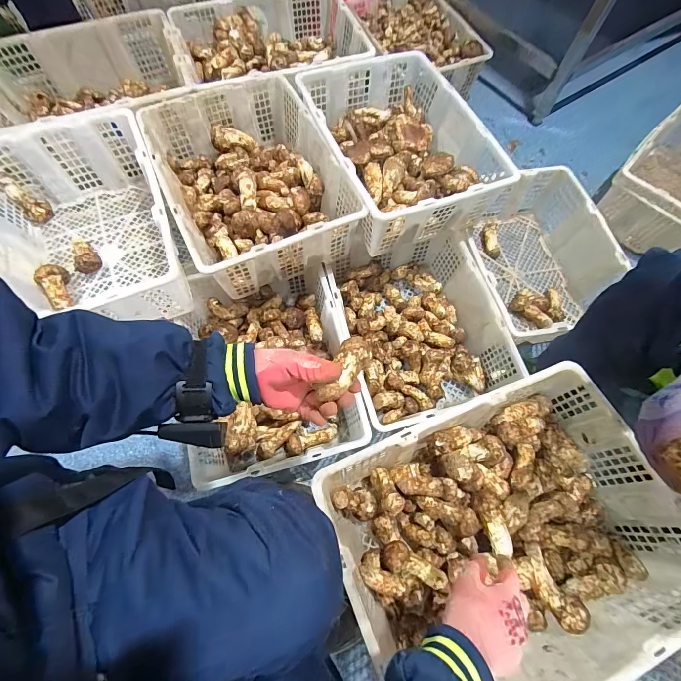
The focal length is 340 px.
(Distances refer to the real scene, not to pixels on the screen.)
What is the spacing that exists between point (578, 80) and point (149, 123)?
1498mm

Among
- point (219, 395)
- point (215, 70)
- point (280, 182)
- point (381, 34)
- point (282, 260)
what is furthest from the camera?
point (381, 34)

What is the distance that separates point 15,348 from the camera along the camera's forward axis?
11.14 inches

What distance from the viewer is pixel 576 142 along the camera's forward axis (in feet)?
3.899

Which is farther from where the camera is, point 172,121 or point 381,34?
point 381,34

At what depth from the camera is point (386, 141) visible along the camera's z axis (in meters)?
0.832

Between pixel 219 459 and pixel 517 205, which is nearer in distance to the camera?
pixel 219 459

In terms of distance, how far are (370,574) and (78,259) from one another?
820mm

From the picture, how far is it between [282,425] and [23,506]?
0.502 m

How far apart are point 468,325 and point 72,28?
3.757ft

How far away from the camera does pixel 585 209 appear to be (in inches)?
34.60

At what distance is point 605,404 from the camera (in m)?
0.530

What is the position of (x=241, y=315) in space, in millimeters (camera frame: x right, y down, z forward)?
(-241, -61, 829)

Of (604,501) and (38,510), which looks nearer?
(38,510)

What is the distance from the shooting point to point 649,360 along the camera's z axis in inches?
20.54

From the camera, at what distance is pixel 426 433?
56.3cm

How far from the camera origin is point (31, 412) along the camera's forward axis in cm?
28.1

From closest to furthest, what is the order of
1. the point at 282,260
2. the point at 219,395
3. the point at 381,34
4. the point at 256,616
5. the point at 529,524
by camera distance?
1. the point at 256,616
2. the point at 219,395
3. the point at 529,524
4. the point at 282,260
5. the point at 381,34

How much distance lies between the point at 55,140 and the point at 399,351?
87.8 cm

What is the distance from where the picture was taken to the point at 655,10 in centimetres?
127.1

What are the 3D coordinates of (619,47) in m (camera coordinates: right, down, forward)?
(0.966, -1.015, 1.182)

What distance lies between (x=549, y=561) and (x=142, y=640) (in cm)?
55.0

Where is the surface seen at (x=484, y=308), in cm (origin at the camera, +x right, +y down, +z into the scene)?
(34.6, -7.7, 82.3)
